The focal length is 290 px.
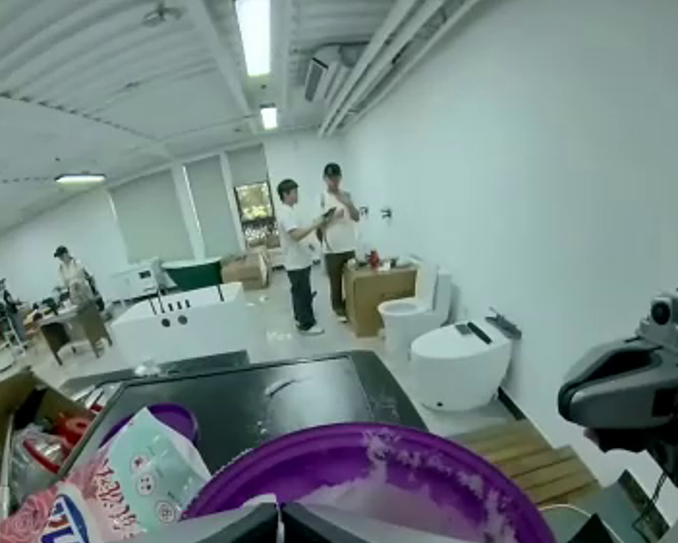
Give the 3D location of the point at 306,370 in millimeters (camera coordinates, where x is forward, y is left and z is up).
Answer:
(487, 54, -170)

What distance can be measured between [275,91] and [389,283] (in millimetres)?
2573

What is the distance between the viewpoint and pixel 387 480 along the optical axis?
5.50 inches

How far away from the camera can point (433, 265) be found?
2.43m

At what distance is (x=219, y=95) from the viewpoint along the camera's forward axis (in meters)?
3.17

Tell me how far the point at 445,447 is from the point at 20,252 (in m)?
6.38

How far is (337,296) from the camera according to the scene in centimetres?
331.9

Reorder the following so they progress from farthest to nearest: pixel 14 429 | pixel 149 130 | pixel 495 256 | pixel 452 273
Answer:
1. pixel 149 130
2. pixel 452 273
3. pixel 495 256
4. pixel 14 429

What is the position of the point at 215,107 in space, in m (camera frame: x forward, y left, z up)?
(3.442, 1.415, 2.145)

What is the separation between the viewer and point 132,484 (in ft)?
0.59

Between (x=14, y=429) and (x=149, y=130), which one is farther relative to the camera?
(x=149, y=130)

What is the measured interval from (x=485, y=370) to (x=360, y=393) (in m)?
1.59

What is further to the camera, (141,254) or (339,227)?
(141,254)

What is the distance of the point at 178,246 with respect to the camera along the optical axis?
467.5 cm

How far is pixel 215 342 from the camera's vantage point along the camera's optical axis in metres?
2.67

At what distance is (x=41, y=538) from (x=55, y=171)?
16.903ft

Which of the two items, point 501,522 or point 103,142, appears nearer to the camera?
point 501,522

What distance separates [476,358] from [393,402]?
1.48 m

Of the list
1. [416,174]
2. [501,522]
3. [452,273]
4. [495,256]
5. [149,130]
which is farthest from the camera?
[149,130]

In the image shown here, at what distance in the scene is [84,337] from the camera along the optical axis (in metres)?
2.83

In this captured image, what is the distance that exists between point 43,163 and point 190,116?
2.04 metres

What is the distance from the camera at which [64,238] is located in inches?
152.18

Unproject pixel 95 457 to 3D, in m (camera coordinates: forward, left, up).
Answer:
(0.201, 0.262, -0.188)
